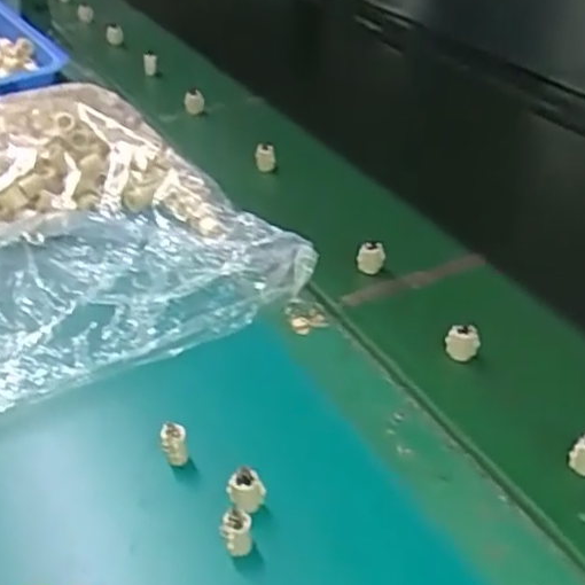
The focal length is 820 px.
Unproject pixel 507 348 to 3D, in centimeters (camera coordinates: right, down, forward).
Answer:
(15.0, 4.0, 58.6)

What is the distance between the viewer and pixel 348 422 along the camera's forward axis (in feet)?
1.667

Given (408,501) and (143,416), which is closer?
(408,501)

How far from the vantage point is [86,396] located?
1.727 ft

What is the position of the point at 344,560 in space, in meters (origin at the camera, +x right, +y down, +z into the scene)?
(0.028, 0.142, 0.426)

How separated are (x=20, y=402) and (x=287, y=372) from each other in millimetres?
182

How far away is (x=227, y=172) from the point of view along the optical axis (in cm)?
89.5

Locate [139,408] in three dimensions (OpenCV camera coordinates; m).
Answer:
(-0.098, 0.074, 0.511)

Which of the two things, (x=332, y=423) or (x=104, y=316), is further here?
(x=104, y=316)

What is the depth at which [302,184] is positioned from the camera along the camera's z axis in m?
0.833

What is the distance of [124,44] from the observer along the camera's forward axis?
3.975 feet

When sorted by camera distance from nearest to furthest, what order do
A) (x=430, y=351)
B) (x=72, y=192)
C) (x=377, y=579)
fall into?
(x=377, y=579) < (x=430, y=351) < (x=72, y=192)

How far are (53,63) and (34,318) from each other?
0.530 metres

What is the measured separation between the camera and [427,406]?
1.736 ft

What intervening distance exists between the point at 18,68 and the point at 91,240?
0.434 m

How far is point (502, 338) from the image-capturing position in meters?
0.591

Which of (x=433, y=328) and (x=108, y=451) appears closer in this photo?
(x=108, y=451)

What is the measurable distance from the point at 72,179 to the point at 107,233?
0.093m

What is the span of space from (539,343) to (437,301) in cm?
7.8

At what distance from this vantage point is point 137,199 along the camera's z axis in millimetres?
742

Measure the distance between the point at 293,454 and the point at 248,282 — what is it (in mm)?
184

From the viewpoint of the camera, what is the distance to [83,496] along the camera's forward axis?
517 millimetres

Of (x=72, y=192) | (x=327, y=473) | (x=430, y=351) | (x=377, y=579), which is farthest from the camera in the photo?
(x=72, y=192)
